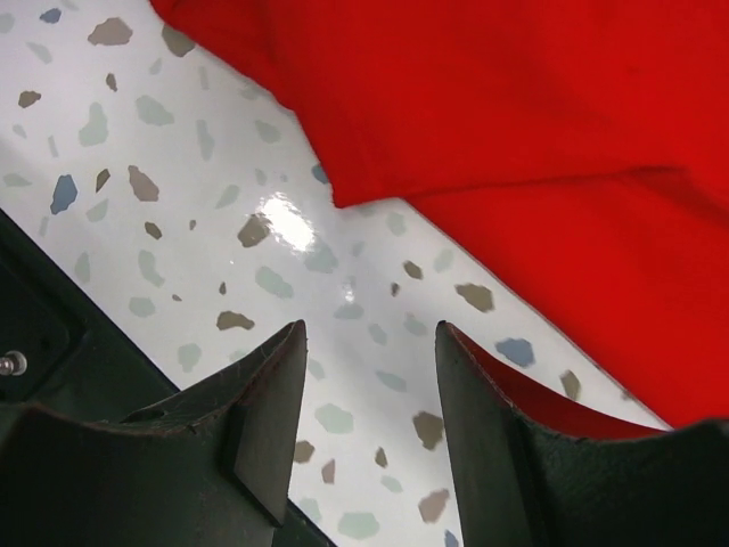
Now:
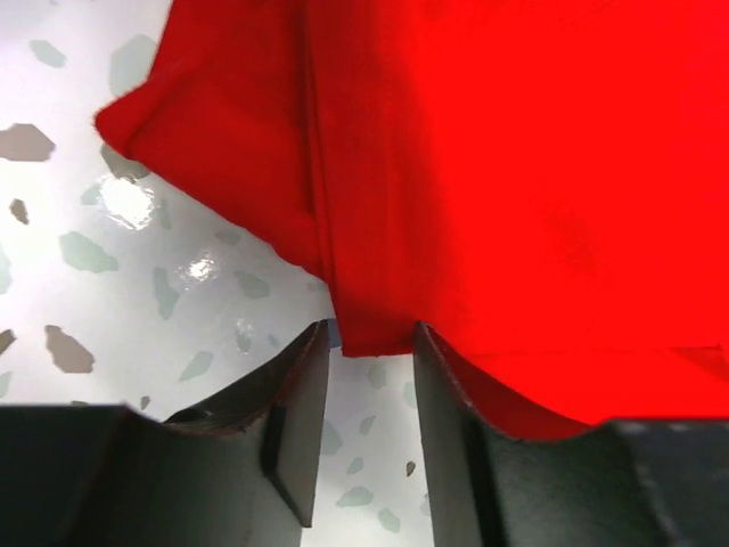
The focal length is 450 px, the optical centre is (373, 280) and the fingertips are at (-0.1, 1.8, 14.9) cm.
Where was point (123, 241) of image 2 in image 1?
[177, 100]
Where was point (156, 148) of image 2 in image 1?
[191, 16]
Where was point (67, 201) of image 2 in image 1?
[141, 72]
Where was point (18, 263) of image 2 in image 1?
[111, 120]
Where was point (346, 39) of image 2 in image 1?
out of view
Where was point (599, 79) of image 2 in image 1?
out of view
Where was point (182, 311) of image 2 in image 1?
[218, 154]
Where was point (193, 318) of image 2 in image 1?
[225, 159]
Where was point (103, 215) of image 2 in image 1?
[163, 82]
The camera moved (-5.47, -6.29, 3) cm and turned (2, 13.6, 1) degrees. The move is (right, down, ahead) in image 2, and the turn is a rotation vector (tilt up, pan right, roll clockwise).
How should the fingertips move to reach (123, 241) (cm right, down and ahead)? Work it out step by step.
In image 1: (177, 100)
Lens distortion: small
Corrected for the turn = (177, 100) rotated by (-2, -13.6, -1) degrees = (33, 98)
Disparity in y = 98 - 241 = -143 px
Pixels from centre = 98 - 280 = -182 px
Depth = (focal length * move down - pixels from centre * move ahead) / disparity = (450 * (-6.29) - (-182) * 3) / (-143) = (-2830.5 - (-546)) / (-143) = -2284.5 / (-143) = 16.0 cm
Right of the camera = (x - centre x) * depth / focal length = (123 - 373) * 16.0 / 450 = -8.9 cm
Down from the camera = (y - centre y) * depth / focal length = (241 - 280) * 16.0 / 450 = -1.4 cm
Offset = (right, down, depth) - fingertips = (-8.9, -1.4, 16.0) - (-0.1, 1.8, 14.9) = (-8.8, -3.2, 1.1) cm
Between the fingers? no
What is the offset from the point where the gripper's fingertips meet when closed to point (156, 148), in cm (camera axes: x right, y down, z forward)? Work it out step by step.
In image 1: (191, 16)
Lens distortion: small
Corrected for the turn = (191, 16) rotated by (-2, -13.6, -1) degrees = (51, 6)
Disparity in y = 6 - 148 = -142 px
Pixels from centre = 6 - 280 = -274 px
Depth = (focal length * move down - pixels from centre * move ahead) / disparity = (450 * (-6.29) - (-274) * 3) / (-142) = (-2830.5 - (-822)) / (-142) = -2008.5 / (-142) = 14.1 cm
Right of the camera = (x - centre x) * depth / focal length = (156 - 373) * 14.1 / 450 = -6.8 cm
Down from the camera = (y - centre y) * depth / focal length = (148 - 280) * 14.1 / 450 = -4.1 cm
Offset = (right, down, depth) - fingertips = (-6.8, -4.1, 14.1) - (-0.1, 1.8, 14.9) = (-6.7, -5.9, -0.8) cm
Between the fingers? no
